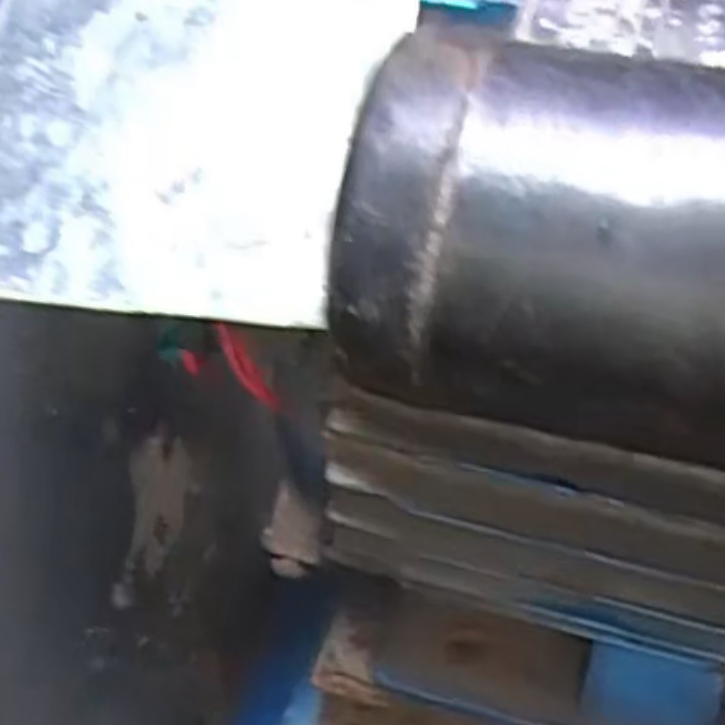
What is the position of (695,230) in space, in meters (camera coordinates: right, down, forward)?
(0.045, -0.018, 0.144)

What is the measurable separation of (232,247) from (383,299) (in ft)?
0.188

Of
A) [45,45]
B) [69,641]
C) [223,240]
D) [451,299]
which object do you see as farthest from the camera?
[69,641]

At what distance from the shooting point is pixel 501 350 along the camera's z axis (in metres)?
0.139

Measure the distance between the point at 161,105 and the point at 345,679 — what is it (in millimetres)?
170

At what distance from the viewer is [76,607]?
376 millimetres

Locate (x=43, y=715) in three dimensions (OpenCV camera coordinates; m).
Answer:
(-0.117, 0.129, 0.369)

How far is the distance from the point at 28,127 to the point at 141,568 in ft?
0.874

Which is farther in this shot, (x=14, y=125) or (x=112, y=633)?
(x=112, y=633)

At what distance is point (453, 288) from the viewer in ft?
0.443

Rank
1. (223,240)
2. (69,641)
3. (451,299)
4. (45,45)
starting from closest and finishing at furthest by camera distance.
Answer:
1. (451,299)
2. (223,240)
3. (45,45)
4. (69,641)

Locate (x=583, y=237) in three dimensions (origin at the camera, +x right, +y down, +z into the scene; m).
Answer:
(0.030, -0.017, 0.143)

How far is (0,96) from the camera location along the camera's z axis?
8.25 inches

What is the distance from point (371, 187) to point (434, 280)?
0.048ft

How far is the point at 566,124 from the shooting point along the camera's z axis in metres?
0.146

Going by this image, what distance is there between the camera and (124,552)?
408 millimetres

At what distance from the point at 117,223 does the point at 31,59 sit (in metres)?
0.044

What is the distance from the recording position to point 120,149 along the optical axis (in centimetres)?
19.9

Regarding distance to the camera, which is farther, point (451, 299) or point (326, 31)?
point (326, 31)

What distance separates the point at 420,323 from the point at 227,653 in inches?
17.93

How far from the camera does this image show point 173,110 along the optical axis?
199mm

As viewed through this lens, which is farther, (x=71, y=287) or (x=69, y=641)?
(x=69, y=641)

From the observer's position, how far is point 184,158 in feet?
0.639
